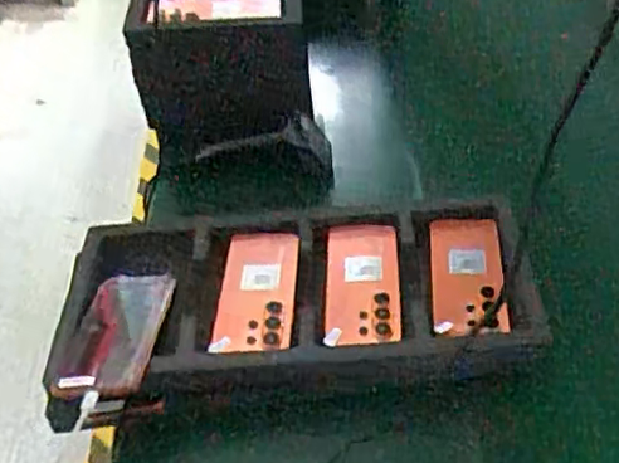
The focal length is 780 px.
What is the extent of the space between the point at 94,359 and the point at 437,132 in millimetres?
794

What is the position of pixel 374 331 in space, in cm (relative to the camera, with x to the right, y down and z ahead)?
(6.9, 10.4, 81.9)

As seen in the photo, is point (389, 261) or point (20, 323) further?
point (20, 323)

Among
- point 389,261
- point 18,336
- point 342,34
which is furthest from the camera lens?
point 18,336

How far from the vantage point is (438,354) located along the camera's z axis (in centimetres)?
77.8

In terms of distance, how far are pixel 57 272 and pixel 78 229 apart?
0.116 m

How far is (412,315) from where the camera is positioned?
90.0cm

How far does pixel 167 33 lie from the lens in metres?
1.045

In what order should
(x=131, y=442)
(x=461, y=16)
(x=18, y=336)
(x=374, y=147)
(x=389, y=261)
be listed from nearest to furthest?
(x=131, y=442), (x=389, y=261), (x=461, y=16), (x=374, y=147), (x=18, y=336)

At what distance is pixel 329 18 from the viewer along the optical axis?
4.313 ft

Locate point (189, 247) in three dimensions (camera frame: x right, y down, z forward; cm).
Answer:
(-13.2, 1.6, 89.7)

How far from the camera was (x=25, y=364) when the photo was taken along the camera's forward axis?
183.8 cm

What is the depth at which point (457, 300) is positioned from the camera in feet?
2.857

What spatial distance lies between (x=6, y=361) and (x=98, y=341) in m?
1.145

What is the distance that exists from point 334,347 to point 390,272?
127 mm

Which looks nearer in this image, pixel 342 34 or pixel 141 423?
pixel 141 423

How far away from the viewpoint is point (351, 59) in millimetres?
1391

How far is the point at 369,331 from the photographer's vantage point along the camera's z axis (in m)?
0.814

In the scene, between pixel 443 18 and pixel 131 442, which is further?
pixel 443 18

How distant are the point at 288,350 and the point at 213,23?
1.596 ft

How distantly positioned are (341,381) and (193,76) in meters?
0.483

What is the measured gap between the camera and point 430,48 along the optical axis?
1245 mm

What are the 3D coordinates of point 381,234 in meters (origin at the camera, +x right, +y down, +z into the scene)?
(0.085, 0.003, 0.911)
